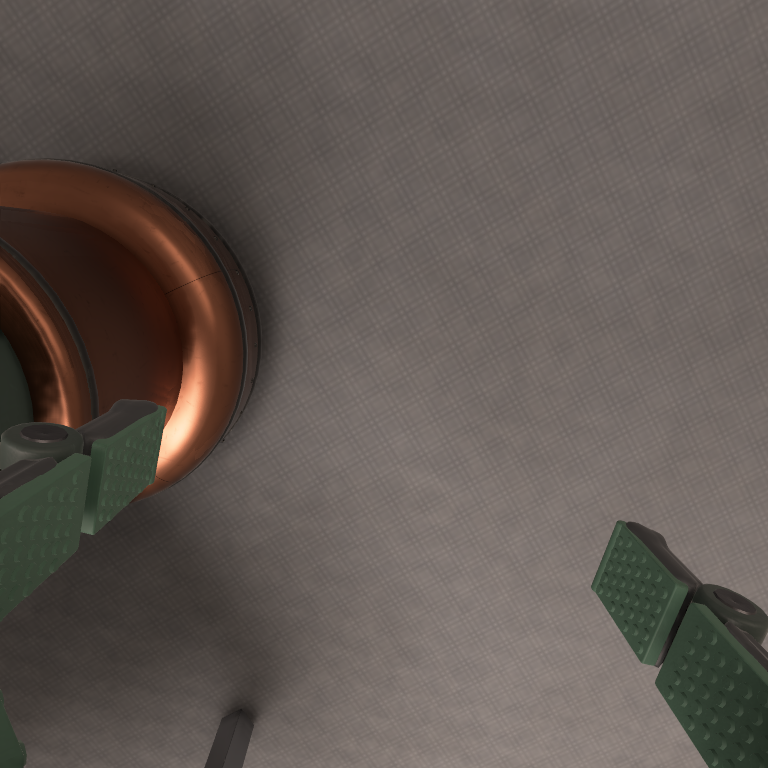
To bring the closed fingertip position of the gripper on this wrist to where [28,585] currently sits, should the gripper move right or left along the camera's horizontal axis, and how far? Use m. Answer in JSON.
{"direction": "left", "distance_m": 0.071}

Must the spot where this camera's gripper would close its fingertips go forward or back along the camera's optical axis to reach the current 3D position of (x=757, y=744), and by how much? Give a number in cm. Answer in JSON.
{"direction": "back", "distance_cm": 6.4}

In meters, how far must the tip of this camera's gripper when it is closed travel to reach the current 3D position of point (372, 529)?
0.91

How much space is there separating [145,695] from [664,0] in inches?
61.52

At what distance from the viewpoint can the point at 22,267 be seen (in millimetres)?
495

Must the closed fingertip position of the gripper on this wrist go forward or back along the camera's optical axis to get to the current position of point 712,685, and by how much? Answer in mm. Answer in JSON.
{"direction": "back", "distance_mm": 50}

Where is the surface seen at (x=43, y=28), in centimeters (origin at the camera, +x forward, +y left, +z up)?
(84.8, 52.6, 54.9)

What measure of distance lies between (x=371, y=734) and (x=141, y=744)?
19.23 inches

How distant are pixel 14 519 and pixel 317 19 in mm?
948

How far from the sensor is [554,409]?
0.99m

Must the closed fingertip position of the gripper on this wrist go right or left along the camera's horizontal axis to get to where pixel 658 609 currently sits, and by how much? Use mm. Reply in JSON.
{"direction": "right", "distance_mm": 68}

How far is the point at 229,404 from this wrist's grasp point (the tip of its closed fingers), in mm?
686

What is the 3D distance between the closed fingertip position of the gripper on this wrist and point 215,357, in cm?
65.3

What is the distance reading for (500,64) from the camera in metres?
0.86

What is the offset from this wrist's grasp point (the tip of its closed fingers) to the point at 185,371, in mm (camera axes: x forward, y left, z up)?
(602, 279, 53)

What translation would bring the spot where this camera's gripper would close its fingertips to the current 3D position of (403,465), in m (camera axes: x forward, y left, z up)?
(0.846, -0.035, -0.115)

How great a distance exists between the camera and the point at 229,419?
837 millimetres

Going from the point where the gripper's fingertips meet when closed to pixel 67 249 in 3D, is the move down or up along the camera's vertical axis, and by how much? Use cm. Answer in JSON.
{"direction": "up", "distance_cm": 18.0}

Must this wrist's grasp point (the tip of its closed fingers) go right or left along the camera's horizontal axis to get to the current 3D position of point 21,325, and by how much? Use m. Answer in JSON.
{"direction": "left", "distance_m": 0.321}

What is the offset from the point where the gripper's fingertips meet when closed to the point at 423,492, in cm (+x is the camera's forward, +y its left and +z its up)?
(85.9, -7.3, -16.8)
